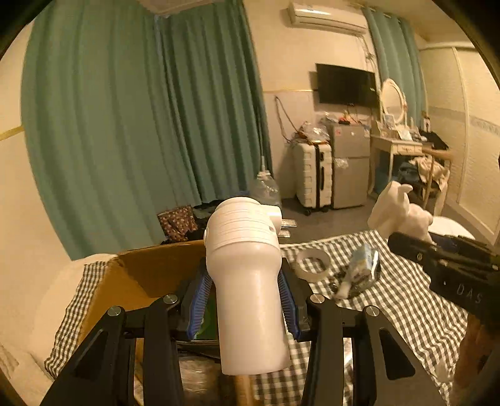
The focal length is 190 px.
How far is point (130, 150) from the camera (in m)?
1.028
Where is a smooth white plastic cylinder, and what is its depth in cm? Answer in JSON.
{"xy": [243, 254], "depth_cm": 8.5}
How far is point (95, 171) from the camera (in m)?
0.705
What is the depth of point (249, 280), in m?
0.082
